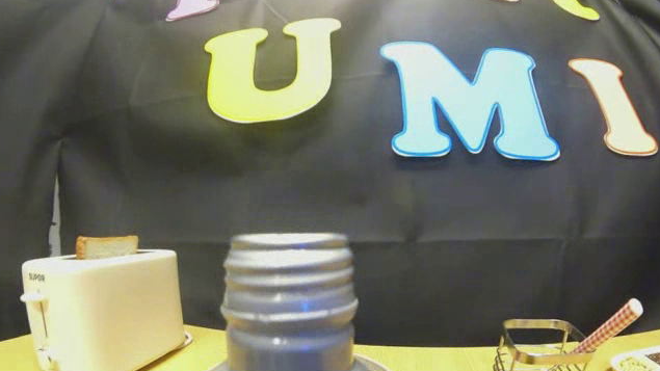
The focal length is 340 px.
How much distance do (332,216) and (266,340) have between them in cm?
53.9

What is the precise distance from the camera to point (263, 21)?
756 millimetres

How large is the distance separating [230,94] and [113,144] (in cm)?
35.5

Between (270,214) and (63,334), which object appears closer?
(63,334)

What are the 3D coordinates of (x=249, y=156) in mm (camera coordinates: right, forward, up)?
(-155, 663, 70)

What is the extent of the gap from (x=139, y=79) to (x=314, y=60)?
1.587ft

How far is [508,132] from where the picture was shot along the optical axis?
22.82 inches

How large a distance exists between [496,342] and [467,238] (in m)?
0.221

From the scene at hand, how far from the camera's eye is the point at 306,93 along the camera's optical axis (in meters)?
0.666

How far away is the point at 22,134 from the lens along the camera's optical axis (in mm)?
706

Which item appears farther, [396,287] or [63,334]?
[396,287]

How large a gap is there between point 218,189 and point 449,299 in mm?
497

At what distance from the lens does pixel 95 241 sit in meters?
0.348

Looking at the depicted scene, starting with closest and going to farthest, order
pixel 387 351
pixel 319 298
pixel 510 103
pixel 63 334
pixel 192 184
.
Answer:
pixel 319 298, pixel 63 334, pixel 387 351, pixel 510 103, pixel 192 184

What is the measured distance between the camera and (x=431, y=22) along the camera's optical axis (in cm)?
67.0

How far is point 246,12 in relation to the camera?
77.8 cm

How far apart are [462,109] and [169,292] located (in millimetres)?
612

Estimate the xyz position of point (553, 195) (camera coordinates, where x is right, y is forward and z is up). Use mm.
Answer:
(412, 535, 5)

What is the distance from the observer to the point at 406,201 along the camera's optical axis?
585 millimetres

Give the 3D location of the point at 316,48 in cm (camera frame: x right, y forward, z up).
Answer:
(-2.0, 69.3, 34.9)

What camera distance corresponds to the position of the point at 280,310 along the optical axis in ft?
0.221

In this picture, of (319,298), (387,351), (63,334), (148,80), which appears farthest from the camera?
(148,80)

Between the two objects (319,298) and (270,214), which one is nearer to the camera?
(319,298)
